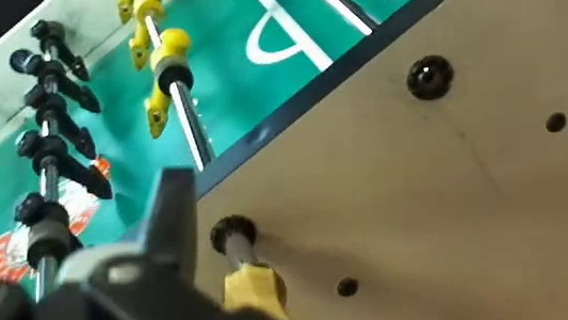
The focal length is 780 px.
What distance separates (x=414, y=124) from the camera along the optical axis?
46.8cm

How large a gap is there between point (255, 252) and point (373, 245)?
80mm

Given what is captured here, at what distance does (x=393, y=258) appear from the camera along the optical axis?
509mm

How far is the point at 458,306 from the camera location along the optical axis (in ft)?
1.767

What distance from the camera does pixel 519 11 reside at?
0.453 m

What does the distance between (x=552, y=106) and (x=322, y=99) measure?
0.497ft

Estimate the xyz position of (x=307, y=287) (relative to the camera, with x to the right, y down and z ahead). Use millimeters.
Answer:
(14, 80, 501)

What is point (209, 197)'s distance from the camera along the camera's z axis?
17.74 inches

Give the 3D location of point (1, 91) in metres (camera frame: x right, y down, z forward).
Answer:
(-0.370, -0.090, 1.006)

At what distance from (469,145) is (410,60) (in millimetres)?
74

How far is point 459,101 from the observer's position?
47.0cm

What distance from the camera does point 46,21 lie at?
3.274ft

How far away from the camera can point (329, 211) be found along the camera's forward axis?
1.575 feet

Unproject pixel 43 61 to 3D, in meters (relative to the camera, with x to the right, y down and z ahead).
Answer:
(-0.291, -0.119, 0.927)

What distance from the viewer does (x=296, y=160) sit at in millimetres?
456
